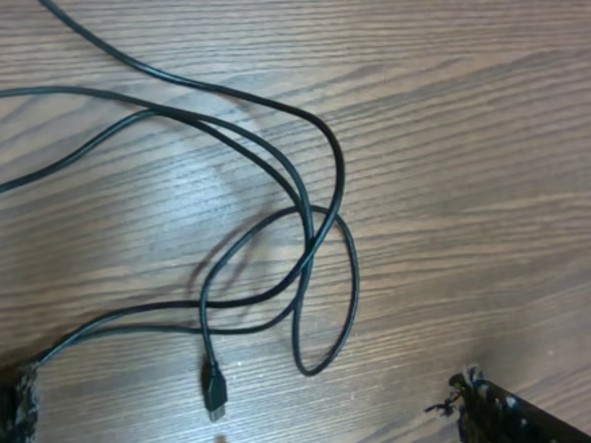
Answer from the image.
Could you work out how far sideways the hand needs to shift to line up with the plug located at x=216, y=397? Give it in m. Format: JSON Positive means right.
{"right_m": -0.027}

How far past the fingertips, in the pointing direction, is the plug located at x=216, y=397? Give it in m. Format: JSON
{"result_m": 0.161}

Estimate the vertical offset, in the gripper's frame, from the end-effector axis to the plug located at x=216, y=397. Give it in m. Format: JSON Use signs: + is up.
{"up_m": -0.164}

